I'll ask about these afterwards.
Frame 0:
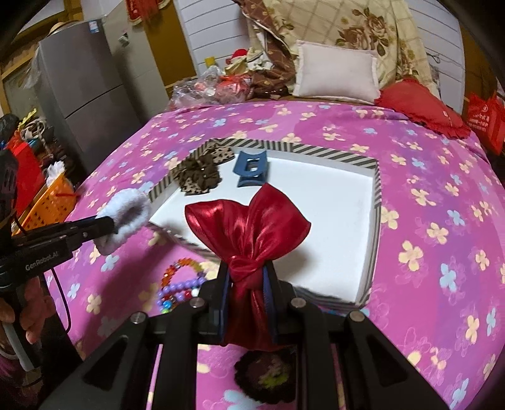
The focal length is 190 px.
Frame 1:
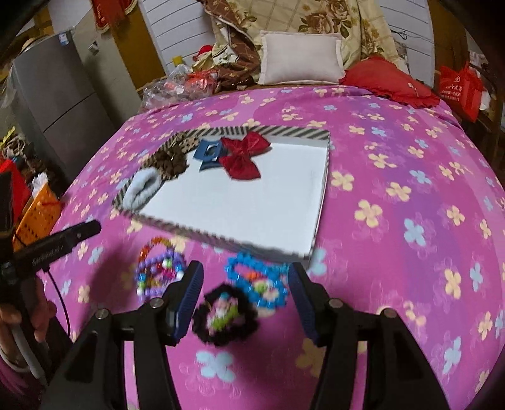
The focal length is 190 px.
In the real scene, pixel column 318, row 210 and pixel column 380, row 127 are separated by 294mm, point to point.
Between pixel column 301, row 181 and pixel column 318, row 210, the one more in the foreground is pixel column 318, row 210.
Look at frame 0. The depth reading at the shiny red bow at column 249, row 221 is 120mm.
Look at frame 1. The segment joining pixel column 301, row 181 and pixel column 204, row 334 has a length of 225mm.
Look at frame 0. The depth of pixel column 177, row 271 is 226mm.
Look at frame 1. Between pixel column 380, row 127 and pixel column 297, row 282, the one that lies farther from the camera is pixel column 380, row 127.
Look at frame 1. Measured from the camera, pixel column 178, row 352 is 155mm away.
